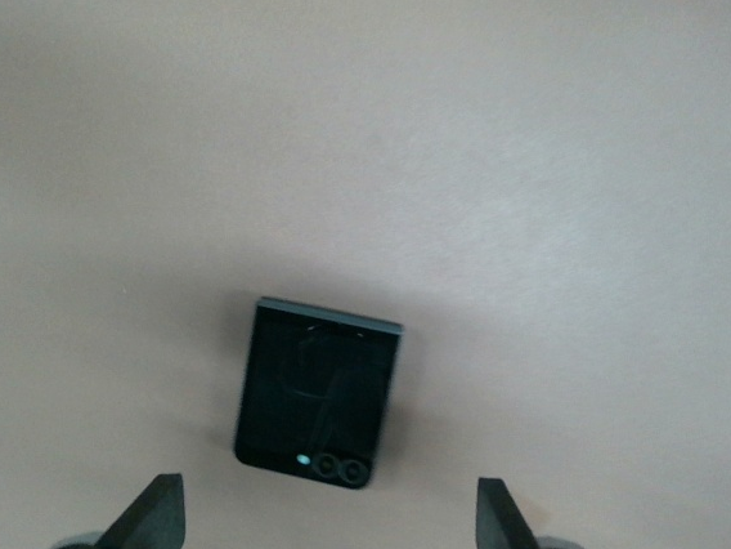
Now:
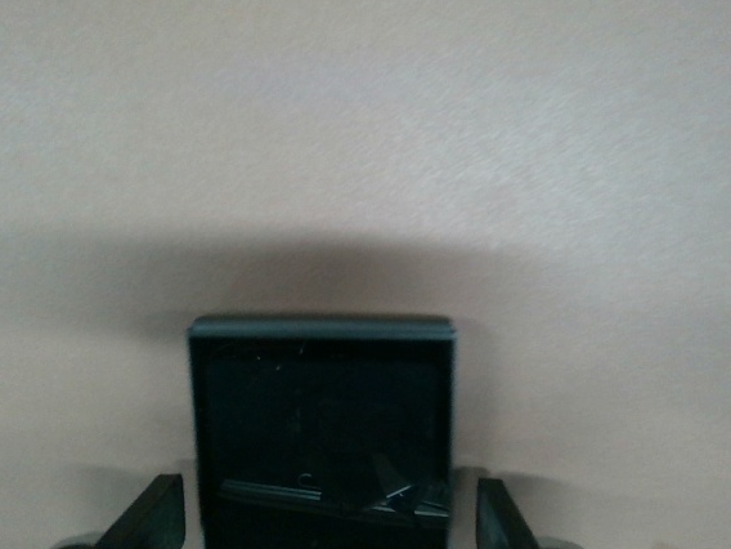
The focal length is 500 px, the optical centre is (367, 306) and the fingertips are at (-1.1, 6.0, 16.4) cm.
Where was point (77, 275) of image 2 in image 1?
[194, 260]
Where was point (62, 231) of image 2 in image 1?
[191, 233]
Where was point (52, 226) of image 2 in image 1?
[185, 229]
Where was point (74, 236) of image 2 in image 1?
[197, 237]
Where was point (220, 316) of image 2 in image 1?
[275, 298]
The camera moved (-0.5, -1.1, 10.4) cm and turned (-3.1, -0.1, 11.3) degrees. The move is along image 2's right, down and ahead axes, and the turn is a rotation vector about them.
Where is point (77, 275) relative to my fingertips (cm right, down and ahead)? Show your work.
Match in image 1: (194, 260)
Lens distortion: small
Corrected for the turn = (194, 260) rotated by (3.1, 0.1, -11.3) degrees = (186, 268)
Shift in x = 186 - 77 = 109 px
Pixels from centre = 186 - 367 = -181 px
Depth = (focal length * move right - pixels from centre * move ahead) / shift = (500 * (-0.5) - (-181) * 10.4) / 109 = (-250 - (-1882.4)) / 109 = 1632.4 / 109 = 15.0 cm
Right of the camera = (x - centre x) * depth / focal length = (77 - 367) * 15.0 / 500 = -8.7 cm
Down from the camera = (y - centre y) * depth / focal length = (275 - 306) * 15.0 / 500 = -0.9 cm
From the fingertips = (right, down, depth) - fingertips = (-8.7, -0.9, 15.0) - (-1.1, 6.0, 16.4) = (-7.6, -6.9, -1.4) cm
Is that point where the fingertips would close? no
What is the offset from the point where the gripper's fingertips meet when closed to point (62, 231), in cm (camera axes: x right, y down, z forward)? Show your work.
Match in image 1: (191, 233)
Lens distortion: small
Corrected for the turn = (191, 233) rotated by (3.1, 0.1, -11.3) degrees = (177, 242)
Shift in x = 177 - 62 = 115 px
Pixels from centre = 177 - 367 = -190 px
Depth = (focal length * move right - pixels from centre * move ahead) / shift = (500 * (-0.5) - (-190) * 10.4) / 115 = (-250 - (-1976)) / 115 = 1726 / 115 = 15.0 cm
Right of the camera ~ -9.3 cm
Down from the camera ~ -2.3 cm
From the fingertips = (right, down, depth) - fingertips = (-9.3, -2.3, 15.0) - (-1.1, 6.0, 16.4) = (-8.2, -8.3, -1.4) cm
Is that point where the fingertips would close? no
